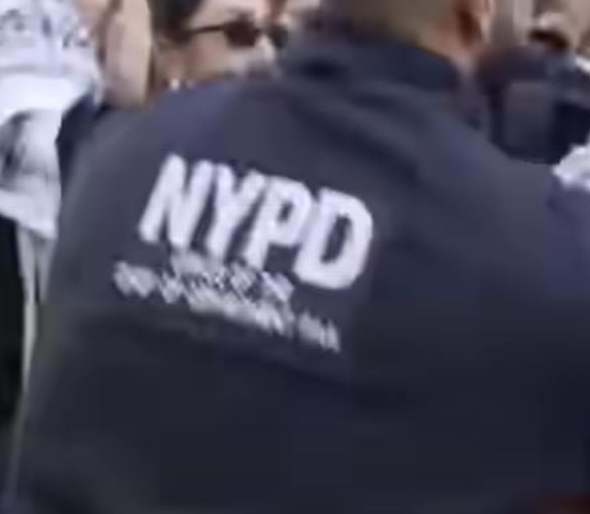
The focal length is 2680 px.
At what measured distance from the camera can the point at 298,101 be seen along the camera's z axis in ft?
7.38

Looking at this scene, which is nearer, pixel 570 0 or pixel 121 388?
pixel 121 388

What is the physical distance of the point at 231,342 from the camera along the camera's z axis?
217 centimetres

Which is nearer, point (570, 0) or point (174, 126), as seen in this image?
point (174, 126)

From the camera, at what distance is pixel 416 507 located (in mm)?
2108

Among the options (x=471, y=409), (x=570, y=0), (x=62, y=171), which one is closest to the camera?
(x=471, y=409)

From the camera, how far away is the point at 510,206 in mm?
2137

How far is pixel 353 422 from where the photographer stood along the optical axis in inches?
83.6

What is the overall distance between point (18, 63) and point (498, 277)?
7.81ft

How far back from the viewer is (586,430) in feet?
6.95

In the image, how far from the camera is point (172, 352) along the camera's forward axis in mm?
2212

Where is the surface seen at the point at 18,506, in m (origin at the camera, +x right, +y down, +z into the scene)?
(-0.24, 0.21, 2.32)

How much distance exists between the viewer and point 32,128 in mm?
4372

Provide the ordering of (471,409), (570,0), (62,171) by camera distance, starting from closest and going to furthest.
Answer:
(471,409) < (62,171) < (570,0)

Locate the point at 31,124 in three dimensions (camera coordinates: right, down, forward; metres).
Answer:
(-0.43, -0.22, 4.38)

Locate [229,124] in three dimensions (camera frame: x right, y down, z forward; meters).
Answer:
(-0.06, -0.11, 2.28)

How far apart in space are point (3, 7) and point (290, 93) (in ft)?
7.42

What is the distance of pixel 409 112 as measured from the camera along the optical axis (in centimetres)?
219

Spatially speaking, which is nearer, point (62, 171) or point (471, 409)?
point (471, 409)

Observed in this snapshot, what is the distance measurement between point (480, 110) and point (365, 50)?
0.25m

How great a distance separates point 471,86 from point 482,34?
50 millimetres

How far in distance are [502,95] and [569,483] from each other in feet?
4.01

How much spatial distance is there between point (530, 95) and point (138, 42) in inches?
65.3
